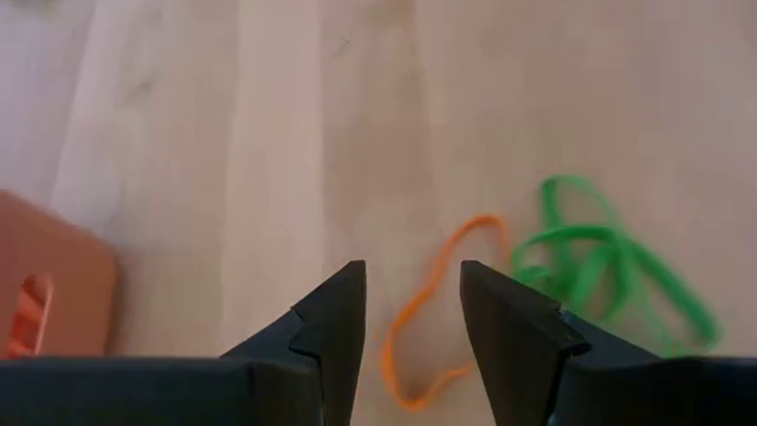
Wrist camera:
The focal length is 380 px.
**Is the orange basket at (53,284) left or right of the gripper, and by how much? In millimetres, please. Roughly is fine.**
124 mm to the left

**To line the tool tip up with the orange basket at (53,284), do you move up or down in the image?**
Down

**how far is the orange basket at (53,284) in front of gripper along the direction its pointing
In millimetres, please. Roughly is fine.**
19 mm

